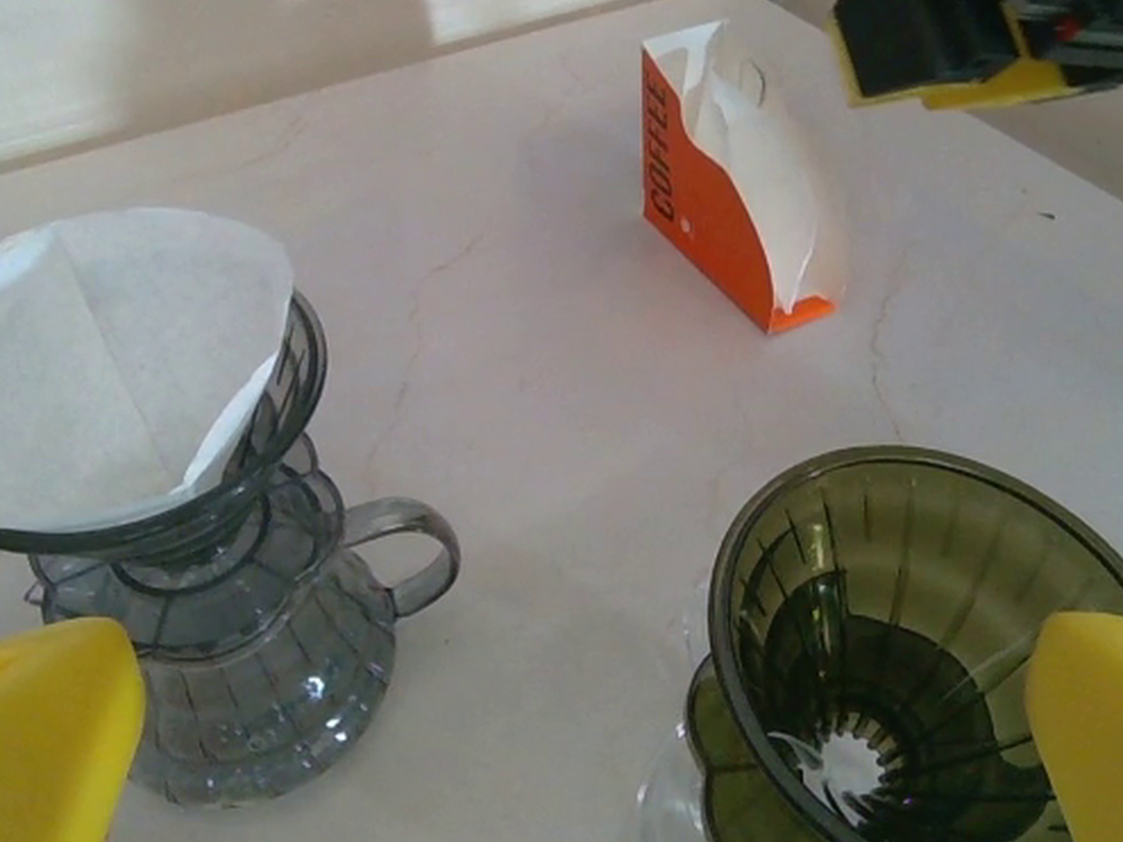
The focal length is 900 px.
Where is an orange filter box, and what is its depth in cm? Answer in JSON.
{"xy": [740, 194], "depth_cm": 46.9}
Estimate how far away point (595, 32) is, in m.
0.766
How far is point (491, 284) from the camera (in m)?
0.529
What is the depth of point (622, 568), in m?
0.399
